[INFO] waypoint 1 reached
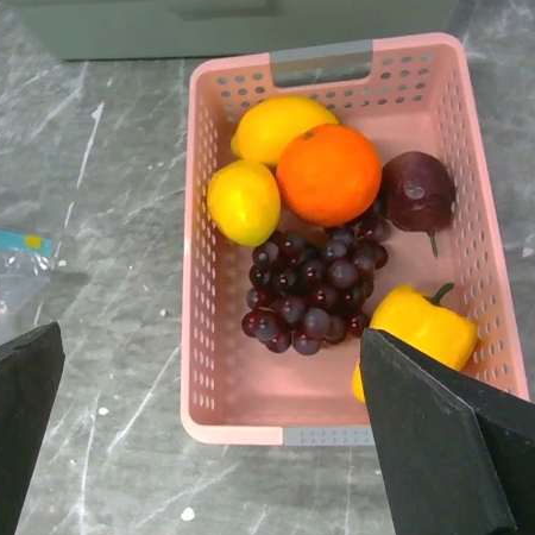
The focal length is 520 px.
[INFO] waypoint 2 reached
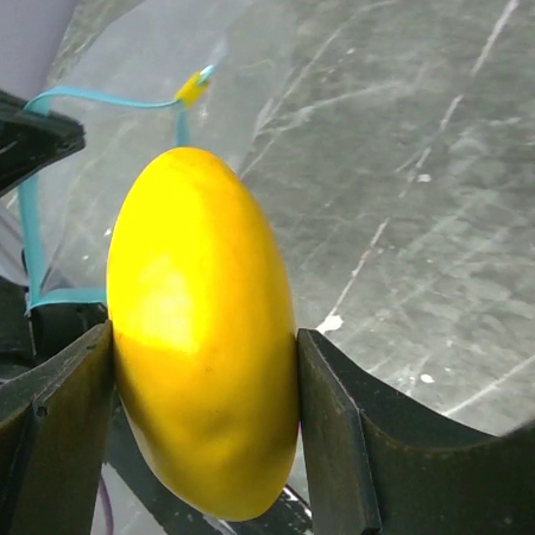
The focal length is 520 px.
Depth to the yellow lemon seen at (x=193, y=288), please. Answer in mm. 126
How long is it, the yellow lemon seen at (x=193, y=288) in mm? 105
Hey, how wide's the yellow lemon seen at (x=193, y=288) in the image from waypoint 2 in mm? 47
